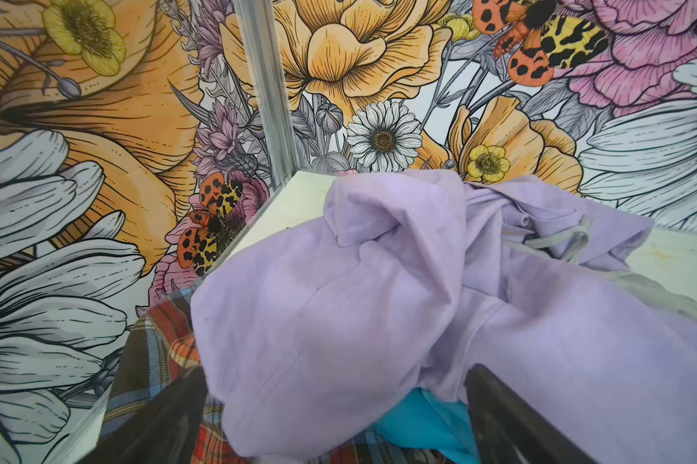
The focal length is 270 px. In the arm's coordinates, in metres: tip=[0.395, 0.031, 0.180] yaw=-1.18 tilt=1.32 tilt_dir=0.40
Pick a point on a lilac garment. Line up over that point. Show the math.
Lilac garment: pixel (360, 309)
Where the gripper would land: (345, 458)
Offset right in the image ~ 0.014 m
Offset up in the image ~ 0.066 m
Image right, in the arm's axes = (cos(yaw), sin(yaw)) = (cos(-1.18), sin(-1.18)) = (0.381, -0.925)
Image up, in the arm's axes = (-sin(yaw), cos(yaw)) = (0.925, 0.381)
Move = offset right * image right + offset up * image up = 0.014 * (0.381, -0.925) + 0.066 * (0.925, 0.381) = (0.066, 0.012) m
New position = tip + move = (0.395, 0.031) + (0.066, 0.012) = (0.461, 0.043) m
Distance to move = sqrt(0.066**2 + 0.012**2) = 0.067 m
Already lined up (within 0.02 m)? 0.067 >= 0.02, so no
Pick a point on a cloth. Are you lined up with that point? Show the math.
Cloth: pixel (159, 350)
Where the gripper would land: (345, 458)
Offset right in the image ~ -0.144 m
Offset up in the image ~ 0.066 m
Image right, in the arm's axes = (cos(yaw), sin(yaw)) = (cos(-1.18), sin(-1.18)) = (0.381, -0.925)
Image up, in the arm's axes = (-sin(yaw), cos(yaw)) = (0.925, 0.381)
Move = offset right * image right + offset up * image up = -0.144 * (0.381, -0.925) + 0.066 * (0.925, 0.381) = (0.006, 0.158) m
New position = tip + move = (0.395, 0.031) + (0.006, 0.158) = (0.401, 0.189) m
Distance to move = sqrt(0.006**2 + 0.158**2) = 0.158 m
Lined up (within 0.02 m)? 0.158 >= 0.02, so no
